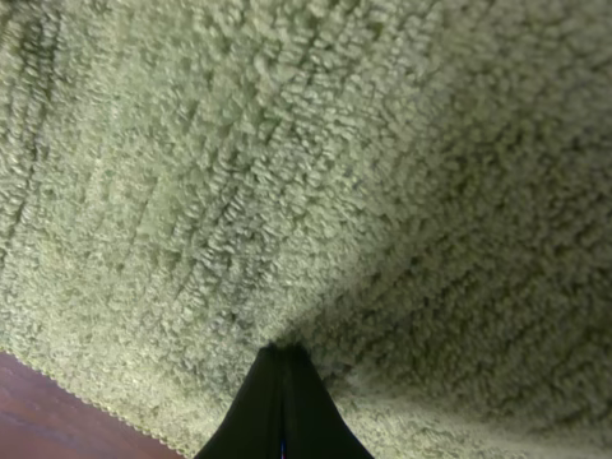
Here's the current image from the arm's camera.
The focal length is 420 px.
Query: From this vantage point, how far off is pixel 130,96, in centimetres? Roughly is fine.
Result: Estimated at 6 centimetres.
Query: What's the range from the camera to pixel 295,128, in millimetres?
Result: It's roughly 63 millimetres from the lens.
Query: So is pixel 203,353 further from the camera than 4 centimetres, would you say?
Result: yes
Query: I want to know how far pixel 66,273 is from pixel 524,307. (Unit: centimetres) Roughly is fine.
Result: Straight line: 9 centimetres.
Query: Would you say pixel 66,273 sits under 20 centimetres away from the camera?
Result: yes
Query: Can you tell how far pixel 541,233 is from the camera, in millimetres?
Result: Somewhere near 65 millimetres.
